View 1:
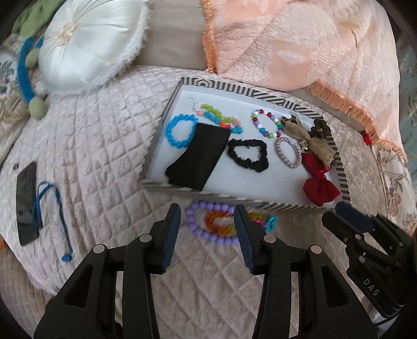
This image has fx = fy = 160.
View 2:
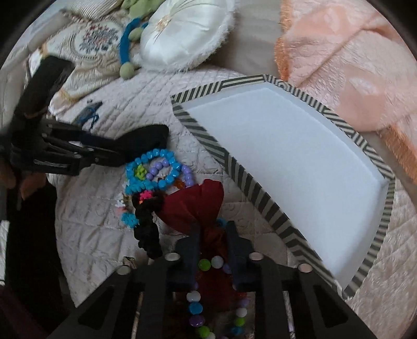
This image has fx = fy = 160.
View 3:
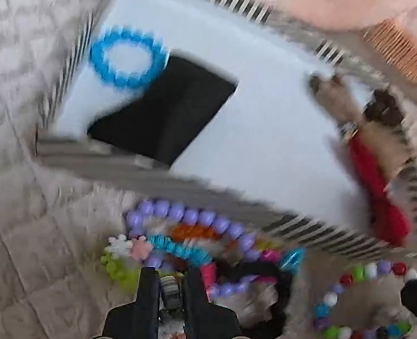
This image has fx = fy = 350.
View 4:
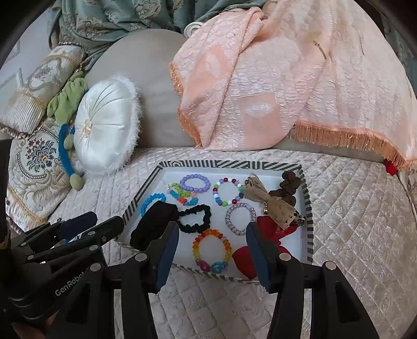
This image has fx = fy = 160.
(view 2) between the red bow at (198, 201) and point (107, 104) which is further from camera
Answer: Point (107, 104).
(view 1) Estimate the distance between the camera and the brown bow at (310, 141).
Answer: About 25.0 centimeters.
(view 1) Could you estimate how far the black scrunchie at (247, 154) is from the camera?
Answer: About 24.5 centimeters.
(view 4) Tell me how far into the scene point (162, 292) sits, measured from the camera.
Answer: About 19.6 centimeters.
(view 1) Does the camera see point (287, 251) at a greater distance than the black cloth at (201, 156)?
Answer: No.
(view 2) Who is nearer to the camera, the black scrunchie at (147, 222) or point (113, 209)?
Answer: The black scrunchie at (147, 222).
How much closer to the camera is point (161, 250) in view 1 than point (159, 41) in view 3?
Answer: 20.7 centimeters.
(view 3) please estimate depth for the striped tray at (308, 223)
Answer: About 20.6 centimeters.
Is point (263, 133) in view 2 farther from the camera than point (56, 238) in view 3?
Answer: Yes.
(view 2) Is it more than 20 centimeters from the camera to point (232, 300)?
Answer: No.
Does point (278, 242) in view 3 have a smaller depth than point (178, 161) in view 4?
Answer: Yes.
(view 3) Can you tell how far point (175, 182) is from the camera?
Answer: About 18.1 centimeters.
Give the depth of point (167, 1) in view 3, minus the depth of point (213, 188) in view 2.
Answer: 19.1 centimeters.
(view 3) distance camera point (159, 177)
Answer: About 17.9 centimeters.
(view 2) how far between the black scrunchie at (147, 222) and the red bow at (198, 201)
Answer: About 4.4 centimeters.
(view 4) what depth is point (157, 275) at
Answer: About 6.8 centimeters.
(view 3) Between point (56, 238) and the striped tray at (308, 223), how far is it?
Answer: About 14.6 centimeters.
